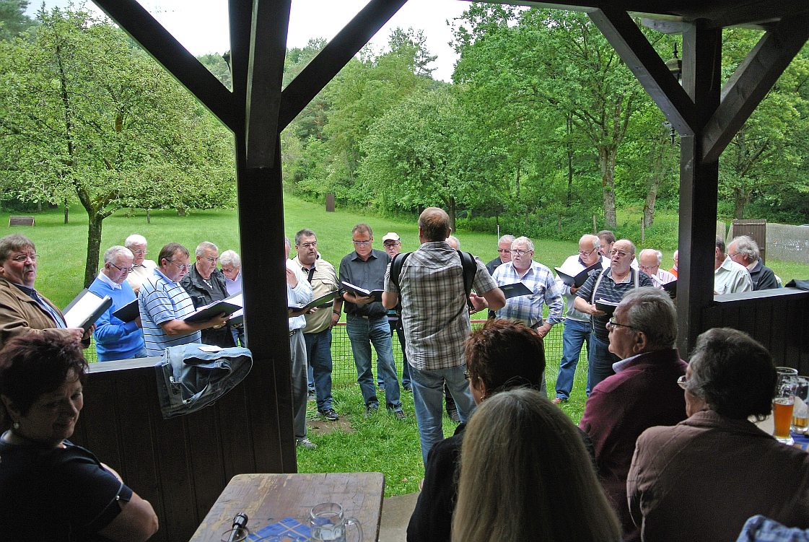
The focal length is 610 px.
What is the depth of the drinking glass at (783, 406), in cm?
224.8
